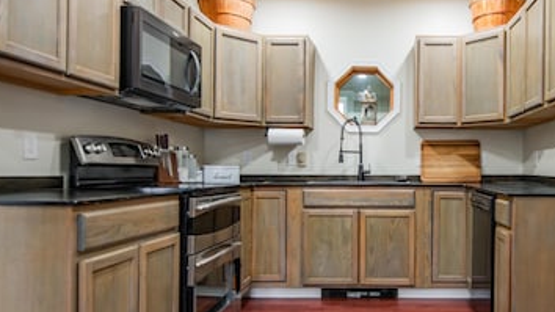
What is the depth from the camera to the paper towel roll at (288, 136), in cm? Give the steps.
Opposite edges: (266, 136), (305, 137)
True span across the view ≈ 34.3 cm
Apparent span = sqrt((305 - 266)^2 + (137 - 136)^2) = 39 px
Focal length ≈ 420 px
Distance from the camera = focal length * true span / apparent span = 420 * 34.3 / 39 = 369.4 cm
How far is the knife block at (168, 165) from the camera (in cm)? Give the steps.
Opposite edges: (168, 150), (168, 184)
True span across the view ≈ 22.5 cm
Apparent span = 184 - 150 = 34 px
Distance from the camera = focal length * true span / apparent span = 420 * 22.5 / 34 = 277.9 cm
